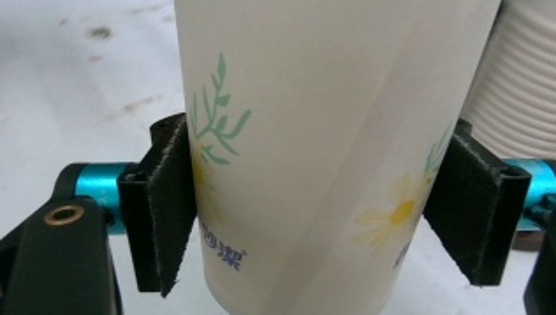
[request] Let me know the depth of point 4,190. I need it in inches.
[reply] approximately 9.0 inches
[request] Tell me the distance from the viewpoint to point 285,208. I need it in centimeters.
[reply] approximately 7.5 centimeters
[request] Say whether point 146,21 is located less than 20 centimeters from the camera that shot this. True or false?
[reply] false
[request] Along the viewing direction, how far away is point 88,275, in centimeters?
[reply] approximately 5.4 centimeters
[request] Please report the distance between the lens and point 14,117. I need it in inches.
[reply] approximately 11.1 inches
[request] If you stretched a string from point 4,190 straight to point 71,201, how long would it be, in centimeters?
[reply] approximately 20.6 centimeters
